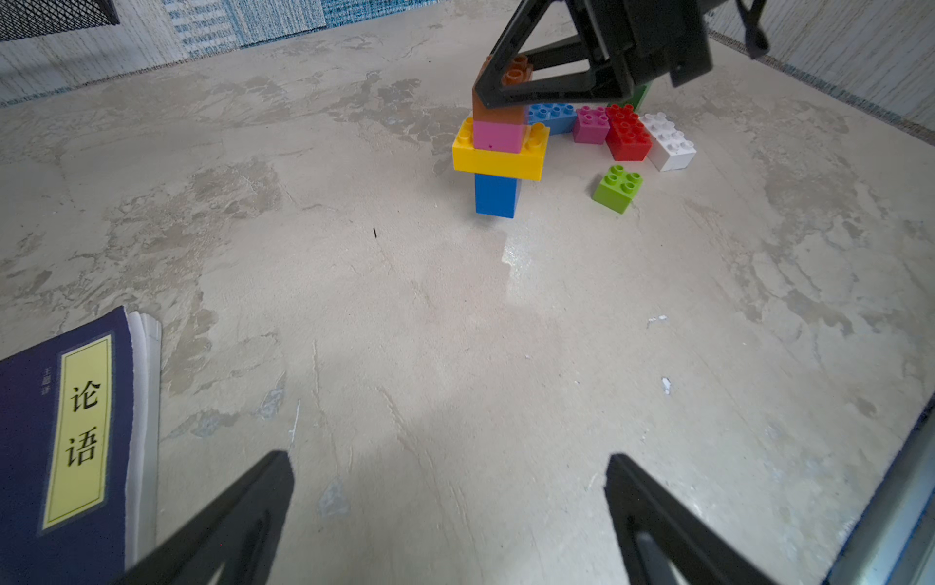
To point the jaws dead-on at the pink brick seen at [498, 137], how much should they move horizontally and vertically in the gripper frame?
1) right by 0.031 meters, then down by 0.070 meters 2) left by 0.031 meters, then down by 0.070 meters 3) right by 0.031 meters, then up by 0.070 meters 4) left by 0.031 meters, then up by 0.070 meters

3)

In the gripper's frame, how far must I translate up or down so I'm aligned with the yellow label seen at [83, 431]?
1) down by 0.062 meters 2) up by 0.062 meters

1)

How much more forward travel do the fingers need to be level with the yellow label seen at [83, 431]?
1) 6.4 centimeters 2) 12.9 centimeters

1)

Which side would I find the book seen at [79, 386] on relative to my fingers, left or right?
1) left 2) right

1)

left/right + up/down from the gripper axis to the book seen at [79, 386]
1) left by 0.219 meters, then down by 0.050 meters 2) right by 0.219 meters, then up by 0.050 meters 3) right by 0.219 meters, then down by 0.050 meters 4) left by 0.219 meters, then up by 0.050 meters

1)

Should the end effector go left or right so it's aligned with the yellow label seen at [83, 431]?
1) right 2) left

2)

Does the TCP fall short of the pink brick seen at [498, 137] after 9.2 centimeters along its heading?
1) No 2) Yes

2)

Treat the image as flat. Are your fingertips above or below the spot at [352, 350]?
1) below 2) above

1)

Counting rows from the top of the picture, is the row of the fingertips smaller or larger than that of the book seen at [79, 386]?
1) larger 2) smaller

1)

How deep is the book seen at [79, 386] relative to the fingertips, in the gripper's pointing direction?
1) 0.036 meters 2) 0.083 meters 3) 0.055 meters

2)

